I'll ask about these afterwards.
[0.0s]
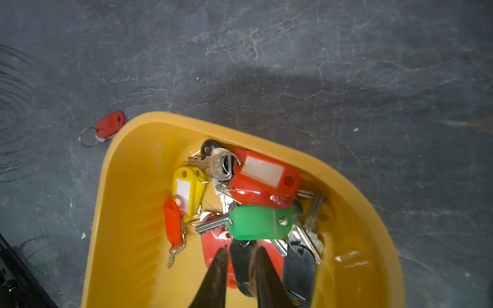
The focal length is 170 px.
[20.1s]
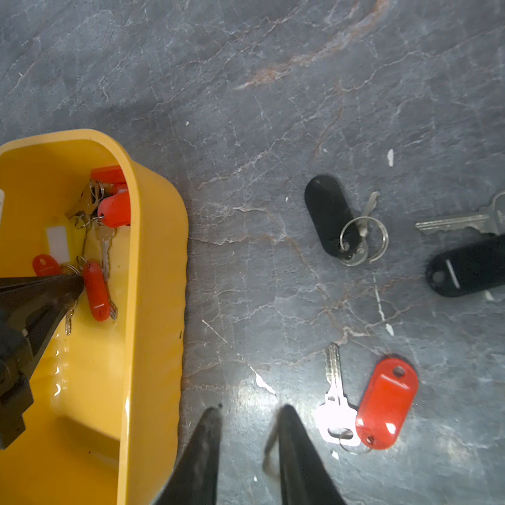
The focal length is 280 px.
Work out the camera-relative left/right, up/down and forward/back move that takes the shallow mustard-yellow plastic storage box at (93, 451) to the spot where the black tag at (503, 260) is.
25.5 centimeters to the right; 15.5 centimeters up; 10.5 centimeters back
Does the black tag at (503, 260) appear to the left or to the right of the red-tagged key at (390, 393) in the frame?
right
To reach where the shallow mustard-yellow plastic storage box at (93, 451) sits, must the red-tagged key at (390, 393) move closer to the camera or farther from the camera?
farther
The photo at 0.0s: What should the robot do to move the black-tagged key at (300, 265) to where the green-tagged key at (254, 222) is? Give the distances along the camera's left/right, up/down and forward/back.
3.3 centimeters to the left; 2.8 centimeters up; 0.1 centimeters forward
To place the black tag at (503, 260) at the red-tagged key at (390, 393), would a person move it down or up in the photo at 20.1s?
down
